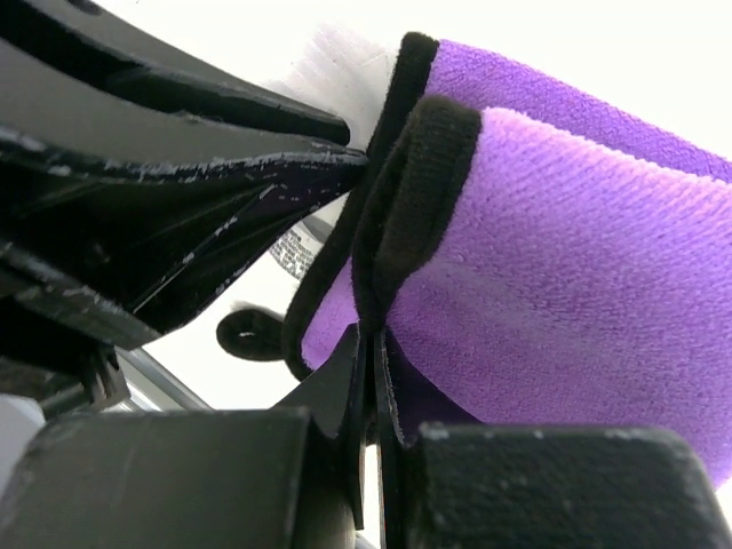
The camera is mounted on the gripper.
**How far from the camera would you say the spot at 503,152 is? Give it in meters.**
approximately 0.097 meters

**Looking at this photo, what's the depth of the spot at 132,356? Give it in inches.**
approximately 9.5 inches

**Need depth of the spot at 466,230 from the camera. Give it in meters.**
approximately 0.107 meters

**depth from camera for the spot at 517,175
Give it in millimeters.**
approximately 97 millimeters

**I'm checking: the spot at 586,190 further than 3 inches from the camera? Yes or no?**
yes

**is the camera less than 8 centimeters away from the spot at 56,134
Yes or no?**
yes

